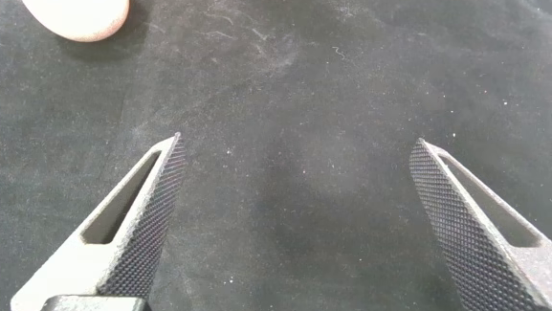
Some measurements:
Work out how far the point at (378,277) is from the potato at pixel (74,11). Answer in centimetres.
26.1
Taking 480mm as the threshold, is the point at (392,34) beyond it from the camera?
No
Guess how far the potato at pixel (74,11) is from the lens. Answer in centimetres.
20.5
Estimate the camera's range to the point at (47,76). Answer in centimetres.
22.0
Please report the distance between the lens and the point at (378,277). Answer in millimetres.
189
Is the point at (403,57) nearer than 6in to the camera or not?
No
